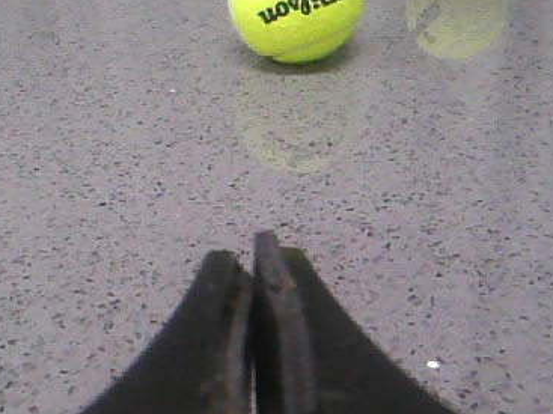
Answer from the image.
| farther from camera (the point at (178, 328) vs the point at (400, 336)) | point at (400, 336) |
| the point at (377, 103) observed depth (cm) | 33 |
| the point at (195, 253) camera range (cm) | 24 |
